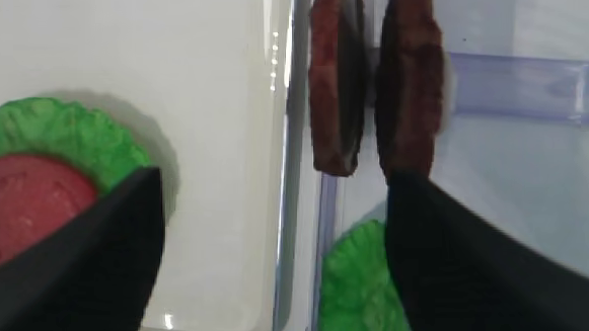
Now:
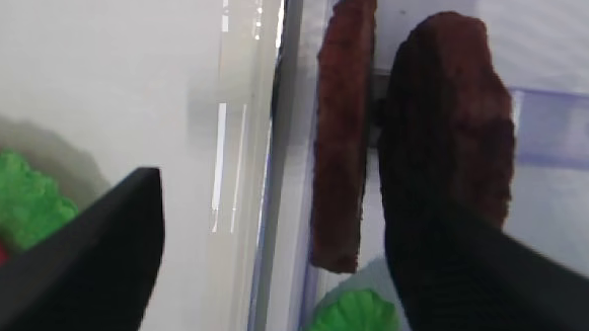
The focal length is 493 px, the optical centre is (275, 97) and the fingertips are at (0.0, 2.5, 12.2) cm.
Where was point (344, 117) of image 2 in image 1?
[325, 48]
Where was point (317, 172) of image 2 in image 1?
[311, 90]
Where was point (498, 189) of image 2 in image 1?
[432, 92]
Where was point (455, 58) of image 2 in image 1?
[405, 11]
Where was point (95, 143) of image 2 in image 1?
[158, 109]
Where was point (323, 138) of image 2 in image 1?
[313, 64]
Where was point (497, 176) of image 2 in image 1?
[430, 81]
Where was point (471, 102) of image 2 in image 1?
[411, 34]
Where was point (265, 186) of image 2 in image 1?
[285, 130]
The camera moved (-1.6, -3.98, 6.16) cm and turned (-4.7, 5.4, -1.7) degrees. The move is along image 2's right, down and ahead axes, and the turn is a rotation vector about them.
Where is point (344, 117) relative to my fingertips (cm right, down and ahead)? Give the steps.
Match in image 1: (325, 48)
Lens distortion: small
Corrected for the turn = (325, 48) rotated by (4.7, -5.4, 1.7) degrees = (281, 8)
Disparity in y = 8 - 117 = -109 px
Pixels from centre = 8 - 97 = -89 px
Depth = (focal length · move down - pixels from centre · move ahead) / disparity = (493 · (-3.98) - (-89) · 6.16) / (-109) = (-1962.14 - (-548.24)) / (-109) = -1413.9 / (-109) = 13.0 cm
Right of the camera = (x - centre x) · depth / focal length = (344 - 275) · 13.0 / 493 = 1.8 cm
Down from the camera = (y - centre y) · depth / focal length = (117 - 97) · 13.0 / 493 = 0.5 cm
From the fingertips = (right, down, depth) - fingertips = (1.8, 0.5, 13.0) - (0.0, 2.5, 12.2) = (1.8, -2.0, 0.8) cm
Is that point where the fingertips would close? maybe
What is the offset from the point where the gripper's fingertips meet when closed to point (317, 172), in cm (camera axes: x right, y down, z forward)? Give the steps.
Match in image 1: (311, 90)
Lens distortion: small
Corrected for the turn = (311, 90) rotated by (4.7, -5.4, 1.7) degrees = (265, 50)
Disparity in y = 50 - 172 = -122 px
Pixels from centre = 50 - 97 = -47 px
Depth = (focal length · move down - pixels from centre · move ahead) / disparity = (493 · (-3.98) - (-47) · 6.16) / (-122) = (-1962.14 - (-289.52)) / (-122) = -1672.62 / (-122) = 13.7 cm
Right of the camera = (x - centre x) · depth / focal length = (317 - 275) · 13.7 / 493 = 1.2 cm
Down from the camera = (y - centre y) · depth / focal length = (172 - 97) · 13.7 / 493 = 2.1 cm
From the fingertips = (right, down, depth) - fingertips = (1.2, 2.1, 13.7) - (0.0, 2.5, 12.2) = (1.2, -0.4, 1.5) cm
Is that point where the fingertips would close? no
